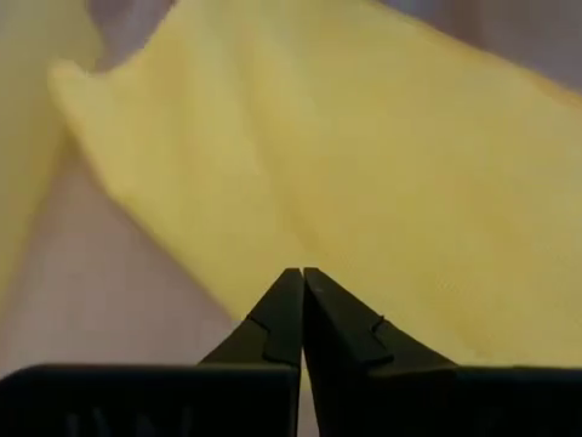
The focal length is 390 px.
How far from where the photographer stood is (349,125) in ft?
0.682

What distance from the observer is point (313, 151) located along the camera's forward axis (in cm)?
20.3

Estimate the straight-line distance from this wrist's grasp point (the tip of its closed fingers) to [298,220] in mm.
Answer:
77

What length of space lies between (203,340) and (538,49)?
23.0 cm

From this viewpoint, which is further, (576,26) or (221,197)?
(576,26)

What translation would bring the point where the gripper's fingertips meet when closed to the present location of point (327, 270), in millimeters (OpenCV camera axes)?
(13, 2, 61)

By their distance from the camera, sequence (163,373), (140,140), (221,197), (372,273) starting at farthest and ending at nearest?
(140,140) → (221,197) → (372,273) → (163,373)

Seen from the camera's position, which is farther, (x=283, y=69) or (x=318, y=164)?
(x=283, y=69)

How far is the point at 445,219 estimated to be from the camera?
0.178 m

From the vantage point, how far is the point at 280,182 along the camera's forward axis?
0.195 meters

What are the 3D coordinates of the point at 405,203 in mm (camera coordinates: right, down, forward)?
(52, -7, 183)

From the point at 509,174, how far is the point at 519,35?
0.096m

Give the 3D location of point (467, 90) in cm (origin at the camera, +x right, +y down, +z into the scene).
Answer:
(9.2, -6.7, 21.1)

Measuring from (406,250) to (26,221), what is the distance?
19.5 cm

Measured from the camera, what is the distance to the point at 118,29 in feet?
0.917

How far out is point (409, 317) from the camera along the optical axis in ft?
0.522

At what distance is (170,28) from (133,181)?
12.2 cm

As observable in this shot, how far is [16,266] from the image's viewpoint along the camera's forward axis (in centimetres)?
18.9

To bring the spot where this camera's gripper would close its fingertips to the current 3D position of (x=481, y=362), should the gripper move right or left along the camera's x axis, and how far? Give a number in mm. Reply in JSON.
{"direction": "right", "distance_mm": 68}

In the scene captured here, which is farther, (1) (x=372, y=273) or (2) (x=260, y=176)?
(2) (x=260, y=176)

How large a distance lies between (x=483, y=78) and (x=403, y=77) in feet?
0.133

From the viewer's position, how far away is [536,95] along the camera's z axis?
205 mm

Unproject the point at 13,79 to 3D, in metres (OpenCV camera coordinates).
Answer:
(-0.192, -0.096, 0.258)

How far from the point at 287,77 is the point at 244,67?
0.029m

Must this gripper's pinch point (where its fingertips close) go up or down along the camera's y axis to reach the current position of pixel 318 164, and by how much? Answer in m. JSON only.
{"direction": "up", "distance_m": 0.047}

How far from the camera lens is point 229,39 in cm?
24.7

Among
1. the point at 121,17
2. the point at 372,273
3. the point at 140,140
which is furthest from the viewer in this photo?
the point at 121,17
